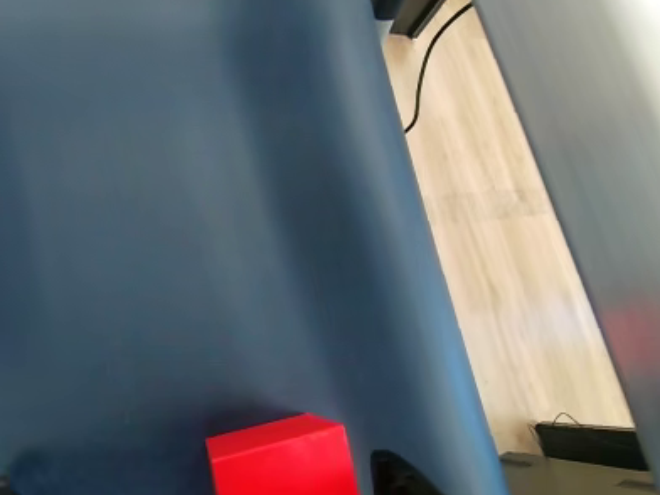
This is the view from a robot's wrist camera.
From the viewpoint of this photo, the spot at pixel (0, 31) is 13.2 cm away.
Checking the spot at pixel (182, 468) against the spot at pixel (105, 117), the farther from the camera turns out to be the spot at pixel (105, 117).
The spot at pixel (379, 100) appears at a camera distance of 18.5 cm.
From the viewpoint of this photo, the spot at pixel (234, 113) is 15.9 cm away.
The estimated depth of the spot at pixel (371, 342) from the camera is 15.6 cm.
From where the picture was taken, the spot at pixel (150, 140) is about 14.4 cm away.
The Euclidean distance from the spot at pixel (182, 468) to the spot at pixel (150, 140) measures 11.0 cm.
